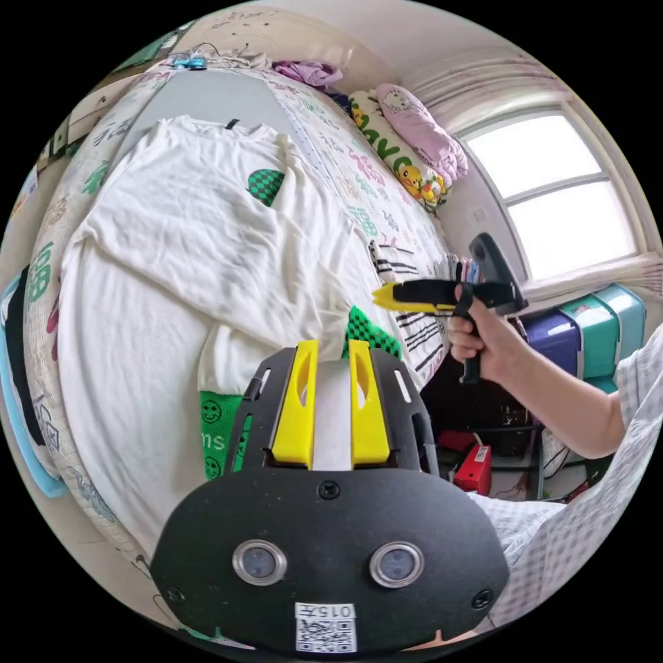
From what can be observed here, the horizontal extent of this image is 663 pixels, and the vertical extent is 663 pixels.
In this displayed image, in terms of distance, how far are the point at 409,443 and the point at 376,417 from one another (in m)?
0.017

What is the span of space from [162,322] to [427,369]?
526 millimetres

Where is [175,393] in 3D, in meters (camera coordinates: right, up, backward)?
(-0.140, -0.049, -0.134)

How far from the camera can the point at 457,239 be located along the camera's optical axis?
1.106 metres

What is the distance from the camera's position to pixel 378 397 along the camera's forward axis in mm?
82

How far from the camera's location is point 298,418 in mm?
73

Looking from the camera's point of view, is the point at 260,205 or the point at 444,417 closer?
the point at 260,205

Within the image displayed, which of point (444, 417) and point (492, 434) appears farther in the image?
point (444, 417)

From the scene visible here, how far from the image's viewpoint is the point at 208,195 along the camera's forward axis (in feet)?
0.584

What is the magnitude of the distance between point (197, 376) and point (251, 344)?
0.211 feet

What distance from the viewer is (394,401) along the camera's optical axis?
7.9cm

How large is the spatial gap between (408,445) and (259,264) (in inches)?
8.58

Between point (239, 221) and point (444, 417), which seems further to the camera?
point (444, 417)

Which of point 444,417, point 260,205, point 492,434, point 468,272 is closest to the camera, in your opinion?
point 260,205

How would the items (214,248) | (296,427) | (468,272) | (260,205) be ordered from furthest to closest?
(468,272) → (260,205) → (214,248) → (296,427)

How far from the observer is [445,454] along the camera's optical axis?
0.764 meters

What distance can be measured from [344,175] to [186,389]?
0.572m

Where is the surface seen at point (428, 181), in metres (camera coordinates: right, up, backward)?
(0.493, 0.807, -0.733)

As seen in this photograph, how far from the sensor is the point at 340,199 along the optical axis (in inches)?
14.61

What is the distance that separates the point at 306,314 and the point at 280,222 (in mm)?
128

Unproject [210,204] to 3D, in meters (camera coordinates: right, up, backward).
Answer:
(-0.154, 0.168, -0.179)

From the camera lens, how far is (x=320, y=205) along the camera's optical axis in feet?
0.959

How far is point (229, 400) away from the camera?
14.9 centimetres
